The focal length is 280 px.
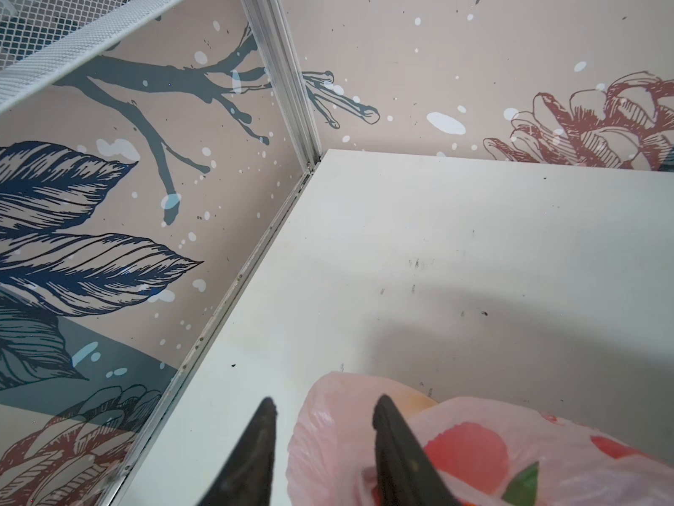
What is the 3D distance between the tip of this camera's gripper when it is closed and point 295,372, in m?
0.277

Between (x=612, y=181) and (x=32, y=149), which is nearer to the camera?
(x=32, y=149)

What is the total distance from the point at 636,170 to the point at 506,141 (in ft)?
0.534

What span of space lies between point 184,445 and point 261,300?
7.32 inches

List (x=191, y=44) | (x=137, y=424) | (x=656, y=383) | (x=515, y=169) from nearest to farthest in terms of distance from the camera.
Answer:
(x=656, y=383) < (x=191, y=44) < (x=137, y=424) < (x=515, y=169)

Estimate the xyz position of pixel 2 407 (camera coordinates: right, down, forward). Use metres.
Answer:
(-0.325, 0.139, 0.262)

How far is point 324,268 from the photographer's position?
1.409ft

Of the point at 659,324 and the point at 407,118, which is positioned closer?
the point at 659,324

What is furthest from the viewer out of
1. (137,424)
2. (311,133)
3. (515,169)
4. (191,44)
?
(311,133)

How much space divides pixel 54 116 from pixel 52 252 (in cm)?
12.4

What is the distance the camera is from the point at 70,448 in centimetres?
32.3

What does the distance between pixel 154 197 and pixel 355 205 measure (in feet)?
0.979

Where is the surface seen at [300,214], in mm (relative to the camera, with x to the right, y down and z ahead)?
(-67, -65, 505)

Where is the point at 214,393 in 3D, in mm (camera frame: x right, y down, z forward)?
(-158, 167, 360)

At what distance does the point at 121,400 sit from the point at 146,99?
14.21 inches

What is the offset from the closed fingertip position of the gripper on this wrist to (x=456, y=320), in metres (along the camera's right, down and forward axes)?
(0.146, 0.025, 0.253)

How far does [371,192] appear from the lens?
49.5 cm

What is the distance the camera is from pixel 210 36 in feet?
1.240

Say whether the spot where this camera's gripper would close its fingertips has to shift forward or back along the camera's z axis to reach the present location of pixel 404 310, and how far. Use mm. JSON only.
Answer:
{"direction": "forward", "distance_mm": 273}

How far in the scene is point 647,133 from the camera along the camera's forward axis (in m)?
0.391

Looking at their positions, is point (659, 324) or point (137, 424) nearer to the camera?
point (659, 324)

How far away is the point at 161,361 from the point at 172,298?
8.9 centimetres

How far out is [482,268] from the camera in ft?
1.238

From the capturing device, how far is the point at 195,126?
386 mm

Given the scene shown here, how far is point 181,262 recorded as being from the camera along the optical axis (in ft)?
1.343

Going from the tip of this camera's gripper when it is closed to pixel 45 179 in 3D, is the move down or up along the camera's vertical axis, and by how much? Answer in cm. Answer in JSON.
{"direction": "up", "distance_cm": 11.5}

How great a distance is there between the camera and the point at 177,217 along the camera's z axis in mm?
390
